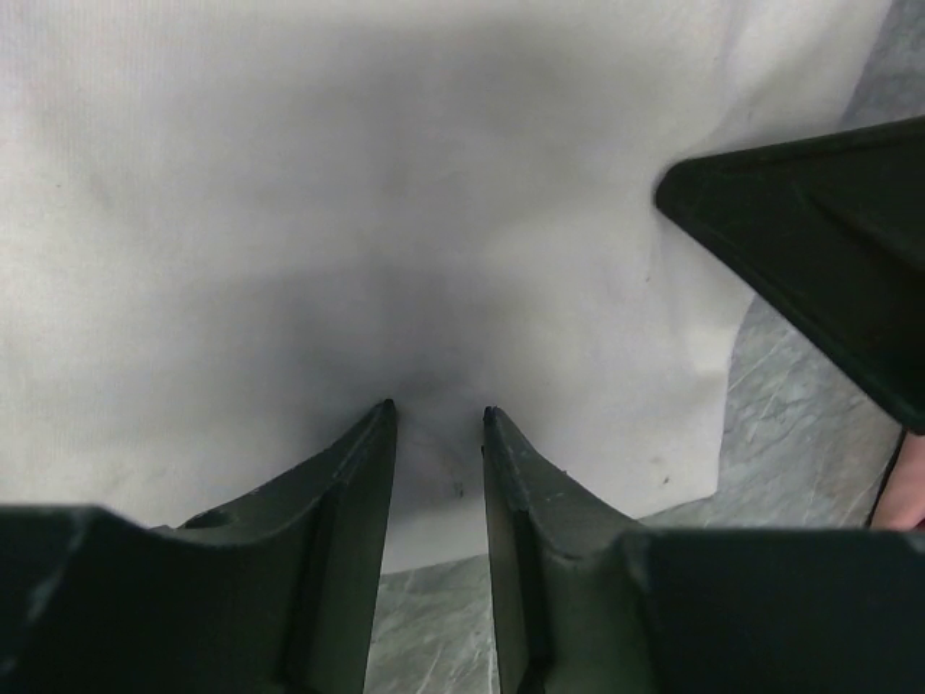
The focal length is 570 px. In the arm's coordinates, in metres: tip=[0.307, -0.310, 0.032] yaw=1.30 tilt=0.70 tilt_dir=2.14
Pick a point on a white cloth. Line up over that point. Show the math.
White cloth: pixel (286, 213)
Where the gripper would land: (411, 393)
Offset right in the image ≈ -0.030 m
Offset up in the image ≈ 0.053 m
Image right, in the arm's axes = (cos(yaw), sin(yaw)) = (cos(1.30), sin(1.30)) = (0.267, 0.964)
Image up, in the arm's axes = (-sin(yaw), cos(yaw)) = (-0.964, 0.267)
Move = offset right × image right + offset up × image up = -0.030 × (0.267, 0.964) + 0.053 × (-0.964, 0.267) = (-0.059, -0.015) m
Goal = tip + move = (0.307, -0.310) + (-0.059, -0.015) = (0.248, -0.325) m
Distance to move = √((-0.059)² + (-0.015)²) = 0.061 m
Lined up already (within 0.02 m)? 0.061 ≥ 0.02, so no
